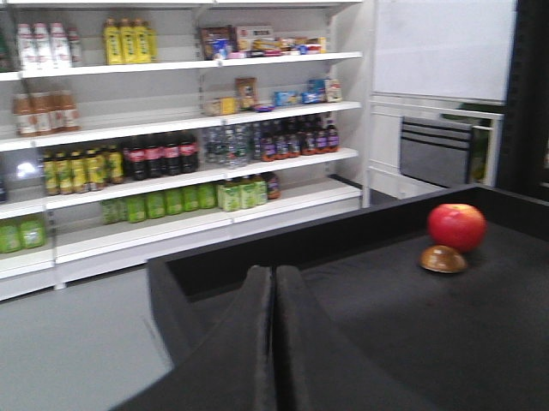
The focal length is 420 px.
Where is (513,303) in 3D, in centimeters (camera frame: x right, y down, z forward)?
(35.4, 16.4, 62.7)

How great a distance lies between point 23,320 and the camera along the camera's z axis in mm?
1824

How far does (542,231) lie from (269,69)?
208.8 cm

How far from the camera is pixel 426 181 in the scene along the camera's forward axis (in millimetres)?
2005

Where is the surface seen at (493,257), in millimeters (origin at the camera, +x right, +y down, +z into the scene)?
(397, 117, 765)

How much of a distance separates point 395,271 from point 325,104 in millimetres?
2001

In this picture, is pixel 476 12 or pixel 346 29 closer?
pixel 476 12

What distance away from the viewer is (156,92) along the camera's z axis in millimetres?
2390

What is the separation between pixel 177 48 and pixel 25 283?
4.688 ft

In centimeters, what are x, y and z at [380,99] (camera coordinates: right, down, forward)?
(56.9, -48.6, 223.0)

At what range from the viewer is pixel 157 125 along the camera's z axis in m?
2.18

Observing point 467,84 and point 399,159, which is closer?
point 467,84

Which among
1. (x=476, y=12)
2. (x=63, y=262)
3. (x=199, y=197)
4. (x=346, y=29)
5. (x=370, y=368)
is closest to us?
(x=370, y=368)

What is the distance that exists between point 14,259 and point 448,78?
2132 millimetres

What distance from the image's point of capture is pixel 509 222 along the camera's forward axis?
875 millimetres

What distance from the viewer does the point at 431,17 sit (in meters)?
1.82

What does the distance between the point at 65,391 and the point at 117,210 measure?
3.705 ft

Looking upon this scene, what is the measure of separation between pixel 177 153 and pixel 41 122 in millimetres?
654

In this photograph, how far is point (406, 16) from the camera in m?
1.94

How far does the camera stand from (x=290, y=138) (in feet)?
8.34

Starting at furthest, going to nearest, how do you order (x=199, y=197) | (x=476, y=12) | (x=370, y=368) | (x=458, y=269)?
(x=199, y=197) > (x=476, y=12) > (x=458, y=269) > (x=370, y=368)

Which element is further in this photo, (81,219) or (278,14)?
(278,14)

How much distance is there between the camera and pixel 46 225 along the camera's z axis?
7.460 ft
